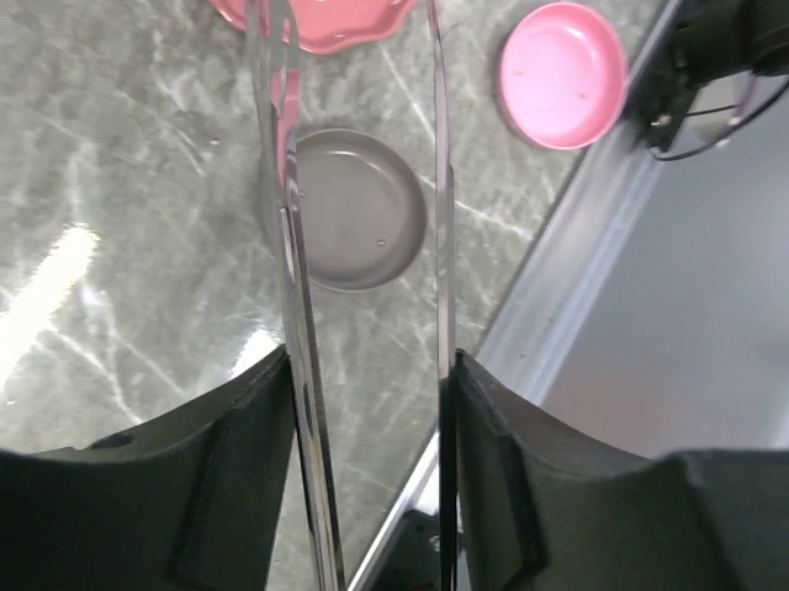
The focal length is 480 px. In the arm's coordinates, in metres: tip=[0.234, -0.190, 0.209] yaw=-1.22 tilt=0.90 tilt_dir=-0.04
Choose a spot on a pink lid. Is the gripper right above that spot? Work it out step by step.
Pink lid: pixel (561, 74)
Going straight down, the gripper lands at: (260, 303)
Error right in the image ≈ 0.248 m
Error up in the image ≈ 0.190 m
Image right, in the arm's axes = (cos(yaw), sin(yaw)) = (cos(-1.22), sin(-1.22)) = (0.344, -0.939)
Image up, in the arm's axes = (-sin(yaw), cos(yaw)) = (0.939, 0.344)
Move = error right · image right + error up · image up = 0.248 · (0.344, -0.939) + 0.190 · (0.939, 0.344) = (0.264, -0.168) m
New position = tip + move = (0.234, -0.190) + (0.264, -0.168) = (0.498, -0.358) m
Distance to move = √(0.264² + (-0.168)²) = 0.313 m
Lined up (within 0.02 m)? 0.313 ≥ 0.02, so no
